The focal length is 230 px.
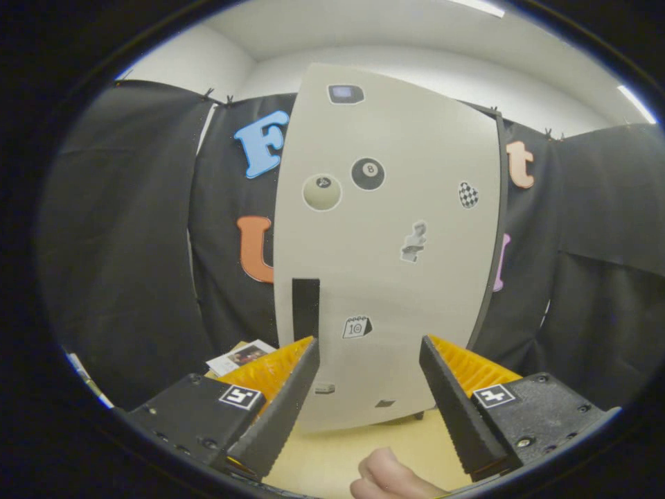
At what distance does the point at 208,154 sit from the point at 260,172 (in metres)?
0.351

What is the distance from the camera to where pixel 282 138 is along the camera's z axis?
0.907 meters

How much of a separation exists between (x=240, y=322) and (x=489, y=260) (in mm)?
1082

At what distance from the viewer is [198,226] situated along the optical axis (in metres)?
0.941

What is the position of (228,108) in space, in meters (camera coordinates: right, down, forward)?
(-0.625, -0.909, 0.941)

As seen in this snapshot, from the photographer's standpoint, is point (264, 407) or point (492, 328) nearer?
point (264, 407)

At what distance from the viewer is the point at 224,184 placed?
975 millimetres

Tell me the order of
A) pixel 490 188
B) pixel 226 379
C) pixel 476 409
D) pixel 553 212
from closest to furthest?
pixel 476 409 → pixel 226 379 → pixel 490 188 → pixel 553 212

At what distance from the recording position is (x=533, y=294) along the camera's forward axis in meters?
0.772

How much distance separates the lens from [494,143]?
29.5 centimetres

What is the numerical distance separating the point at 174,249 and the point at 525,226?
159.0 cm

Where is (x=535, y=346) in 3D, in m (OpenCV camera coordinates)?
(1.086, 0.608, 0.745)

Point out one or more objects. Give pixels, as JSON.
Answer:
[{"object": "pale worktop", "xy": [330, 457]}, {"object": "shoe cabinet", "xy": [391, 242]}, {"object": "dark vertical handle", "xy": [305, 308]}]

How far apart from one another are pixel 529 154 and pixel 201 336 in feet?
6.361

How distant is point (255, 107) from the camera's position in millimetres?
920

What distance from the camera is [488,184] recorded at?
0.303 m

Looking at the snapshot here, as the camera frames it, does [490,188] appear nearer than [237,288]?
Yes

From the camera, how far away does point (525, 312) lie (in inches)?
31.11
